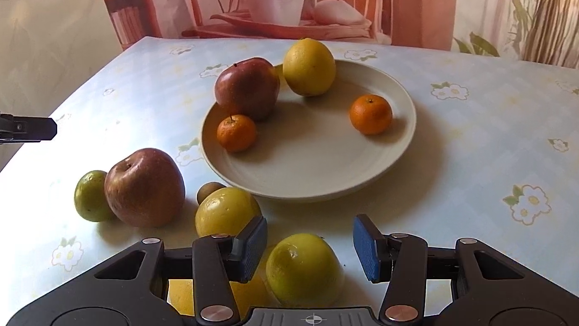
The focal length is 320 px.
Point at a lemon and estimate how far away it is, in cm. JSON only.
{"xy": [310, 66], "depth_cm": 30.1}
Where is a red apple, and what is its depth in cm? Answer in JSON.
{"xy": [247, 87], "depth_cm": 27.6}
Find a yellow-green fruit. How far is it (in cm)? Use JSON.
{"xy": [303, 268], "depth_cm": 15.5}
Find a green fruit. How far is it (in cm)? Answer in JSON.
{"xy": [89, 195], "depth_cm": 22.0}
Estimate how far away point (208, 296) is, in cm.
6.3
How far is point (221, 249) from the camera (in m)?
0.098
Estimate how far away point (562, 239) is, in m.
0.178
